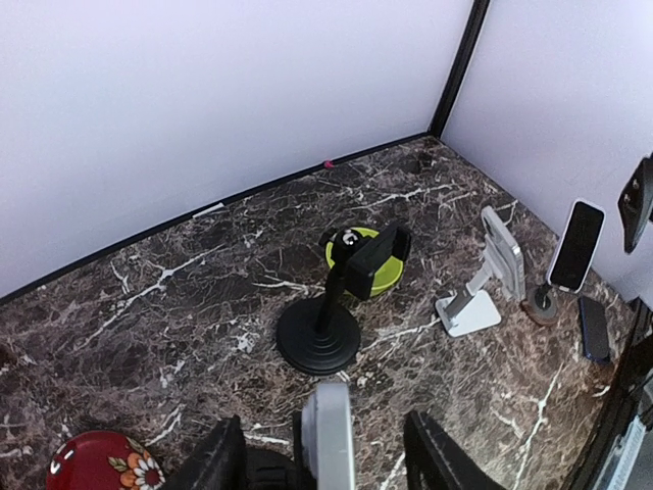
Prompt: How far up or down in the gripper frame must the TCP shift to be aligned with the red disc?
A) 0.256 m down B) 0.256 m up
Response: A)

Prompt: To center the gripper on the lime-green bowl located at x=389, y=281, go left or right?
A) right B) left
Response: A)

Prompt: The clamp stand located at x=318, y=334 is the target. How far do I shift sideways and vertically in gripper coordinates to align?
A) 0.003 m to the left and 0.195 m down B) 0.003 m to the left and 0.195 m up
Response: A)

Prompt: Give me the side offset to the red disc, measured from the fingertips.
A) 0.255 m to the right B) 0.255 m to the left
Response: B)

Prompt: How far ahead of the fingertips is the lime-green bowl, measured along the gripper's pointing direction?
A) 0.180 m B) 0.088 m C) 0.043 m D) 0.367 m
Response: D)

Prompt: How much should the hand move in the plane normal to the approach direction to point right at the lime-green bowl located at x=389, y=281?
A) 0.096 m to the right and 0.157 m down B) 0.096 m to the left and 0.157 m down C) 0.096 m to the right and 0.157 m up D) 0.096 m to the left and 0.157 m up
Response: A)

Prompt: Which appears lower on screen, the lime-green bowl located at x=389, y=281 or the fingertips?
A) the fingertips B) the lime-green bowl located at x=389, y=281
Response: A)

